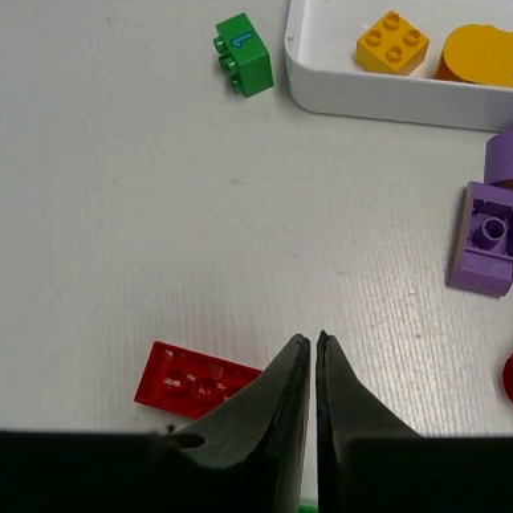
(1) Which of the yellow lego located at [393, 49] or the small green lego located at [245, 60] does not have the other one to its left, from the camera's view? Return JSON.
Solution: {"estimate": "the small green lego"}
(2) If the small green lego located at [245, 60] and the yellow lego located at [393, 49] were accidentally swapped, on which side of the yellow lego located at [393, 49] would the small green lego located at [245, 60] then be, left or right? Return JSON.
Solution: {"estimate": "right"}
